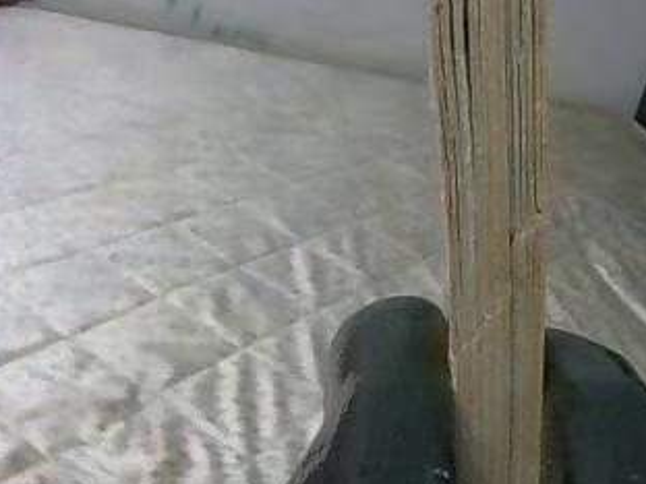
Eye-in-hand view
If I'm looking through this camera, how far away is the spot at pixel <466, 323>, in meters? About 0.072 m.
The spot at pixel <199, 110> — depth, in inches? About 45.6 in.
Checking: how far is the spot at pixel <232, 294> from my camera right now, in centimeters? About 80.7 cm.
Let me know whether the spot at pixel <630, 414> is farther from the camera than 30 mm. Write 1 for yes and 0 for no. 1
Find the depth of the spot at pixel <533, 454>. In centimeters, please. About 7.0 cm.
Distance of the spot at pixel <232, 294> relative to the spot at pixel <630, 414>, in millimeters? About 747 mm.
